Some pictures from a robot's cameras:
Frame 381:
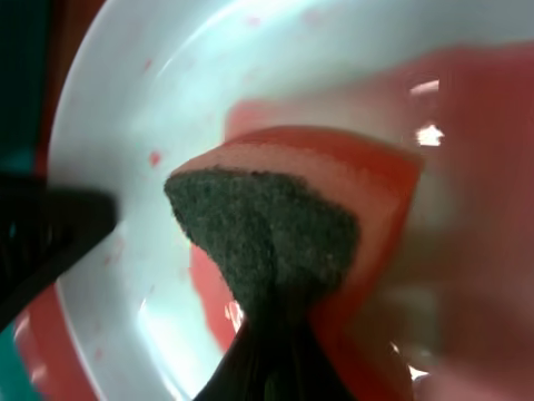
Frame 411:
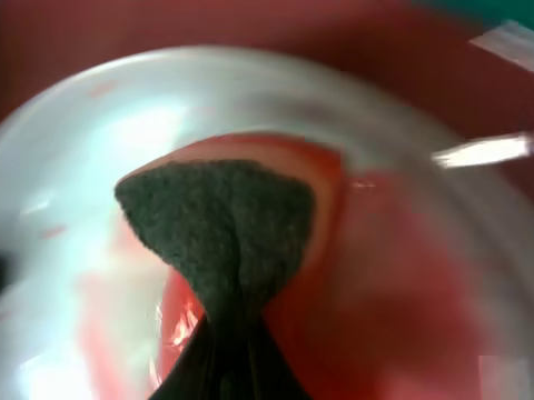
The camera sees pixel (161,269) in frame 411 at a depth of 12 cm.
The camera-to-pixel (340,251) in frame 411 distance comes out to 10 cm.
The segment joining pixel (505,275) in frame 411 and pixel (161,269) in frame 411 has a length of 10 cm.
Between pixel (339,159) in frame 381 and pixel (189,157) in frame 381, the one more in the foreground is pixel (339,159) in frame 381.
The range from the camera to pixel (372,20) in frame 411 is 9 cm.
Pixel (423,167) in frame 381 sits 8 cm from the camera.
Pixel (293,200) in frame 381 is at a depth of 9 cm.
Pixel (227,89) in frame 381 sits 10 cm from the camera.
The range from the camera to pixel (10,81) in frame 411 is 12 cm.
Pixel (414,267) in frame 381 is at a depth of 9 cm.
